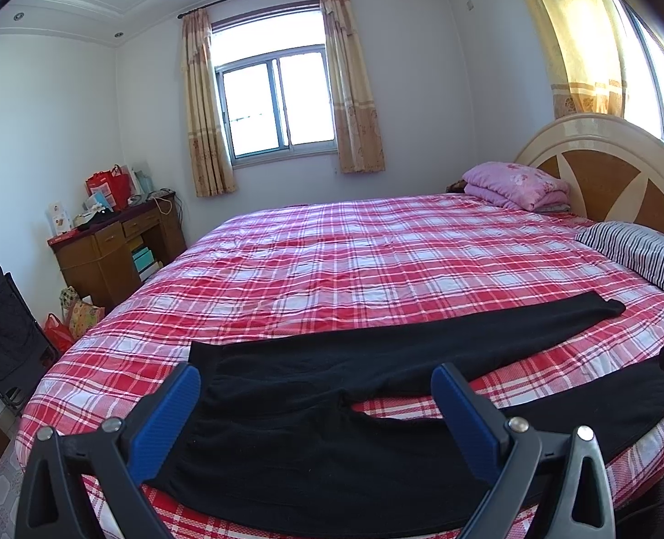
* **bed pixel:** (368,256)
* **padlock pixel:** padlock not found
* **front-most of the spot at pixel (253,345), the spot at pixel (432,200):** the spot at pixel (253,345)
